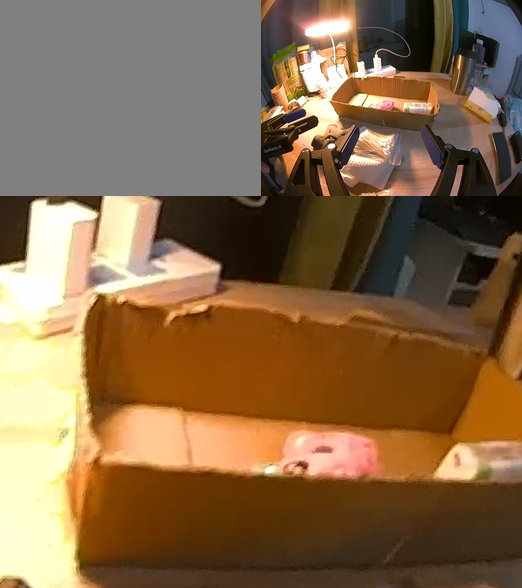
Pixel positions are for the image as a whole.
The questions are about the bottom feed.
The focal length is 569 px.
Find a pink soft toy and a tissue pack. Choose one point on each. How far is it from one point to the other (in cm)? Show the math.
Pink soft toy: pixel (331, 453), depth ≈ 27.4 cm
Tissue pack: pixel (494, 459), depth ≈ 27.0 cm
Difference across the image ≈ 9.0 cm
Depth difference = 27.4 - 27.0 = 0.4 cm
Straight-line distance = sqrt(difference across the image^2 + depth difference^2) = sqrt(9.0^2 + 0.4^2) = 9.0 cm
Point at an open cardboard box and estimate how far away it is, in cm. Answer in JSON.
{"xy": [318, 509], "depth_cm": 21.9}
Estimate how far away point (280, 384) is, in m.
0.330
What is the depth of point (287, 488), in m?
0.205
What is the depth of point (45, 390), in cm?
32.7
